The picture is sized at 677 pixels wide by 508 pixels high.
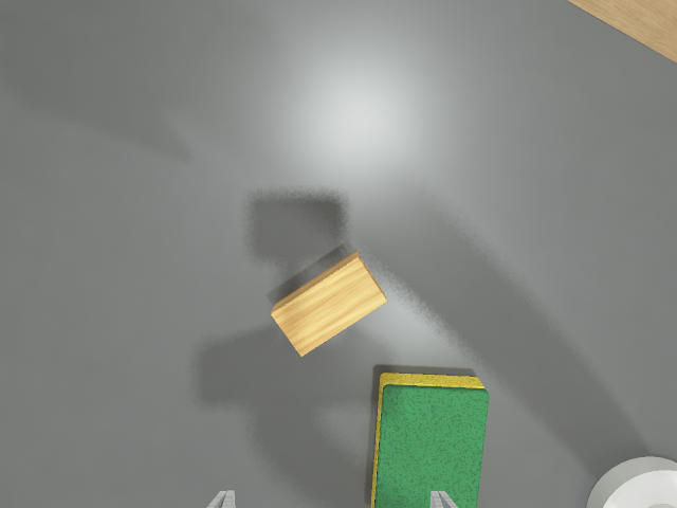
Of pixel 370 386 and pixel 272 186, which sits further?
pixel 370 386

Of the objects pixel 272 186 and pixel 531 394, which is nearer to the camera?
pixel 272 186

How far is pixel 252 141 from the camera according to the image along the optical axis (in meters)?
0.326

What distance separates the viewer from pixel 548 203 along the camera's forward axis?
33.6cm

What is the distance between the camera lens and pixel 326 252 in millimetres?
340

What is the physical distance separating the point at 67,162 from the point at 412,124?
23.4cm

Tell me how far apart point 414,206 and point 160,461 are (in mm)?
268

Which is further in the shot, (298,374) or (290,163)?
(298,374)

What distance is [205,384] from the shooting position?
35.6 centimetres

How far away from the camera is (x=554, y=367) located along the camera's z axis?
0.357 metres

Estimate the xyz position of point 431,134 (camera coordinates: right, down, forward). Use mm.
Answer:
(63, -80, 327)

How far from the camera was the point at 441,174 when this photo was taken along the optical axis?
332mm

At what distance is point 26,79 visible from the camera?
31.8cm

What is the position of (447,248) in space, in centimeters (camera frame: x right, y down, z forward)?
(7.7, -0.4, 34.1)

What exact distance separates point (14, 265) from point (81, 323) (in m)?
0.061

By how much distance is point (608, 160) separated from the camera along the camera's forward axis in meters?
0.332

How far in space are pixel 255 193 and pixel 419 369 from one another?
174mm
